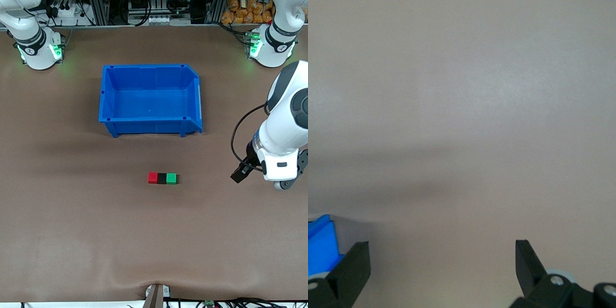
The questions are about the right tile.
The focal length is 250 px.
<question>Point (387, 23) is less than 39 centimetres from camera, true?</question>
<answer>no</answer>
<question>Point (333, 147) is less than 100 centimetres from camera, true?</question>
<answer>yes</answer>
<question>Point (340, 214) is less than 50 centimetres from camera, true?</question>
<answer>no</answer>
<question>Point (404, 291) is less than 100 centimetres from camera, true?</question>
<answer>yes</answer>
<question>Point (486, 166) is less than 29 centimetres from camera, true?</question>
<answer>no</answer>
